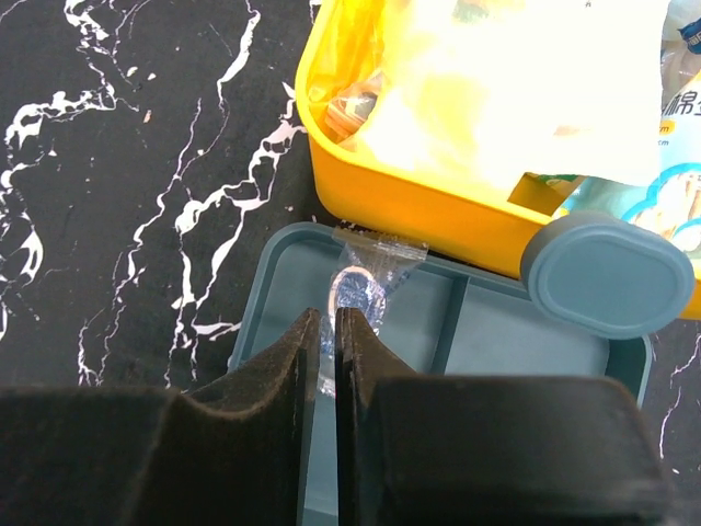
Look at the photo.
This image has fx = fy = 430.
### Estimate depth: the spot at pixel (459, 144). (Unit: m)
0.172 m.

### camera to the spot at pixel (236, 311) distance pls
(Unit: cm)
24.5 cm.

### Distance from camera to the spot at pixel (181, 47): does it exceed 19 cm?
Yep.

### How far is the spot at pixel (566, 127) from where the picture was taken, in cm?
19.0 cm.

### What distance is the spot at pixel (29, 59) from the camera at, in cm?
24.5 cm.

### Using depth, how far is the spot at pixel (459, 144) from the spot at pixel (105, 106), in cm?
20.4 cm.

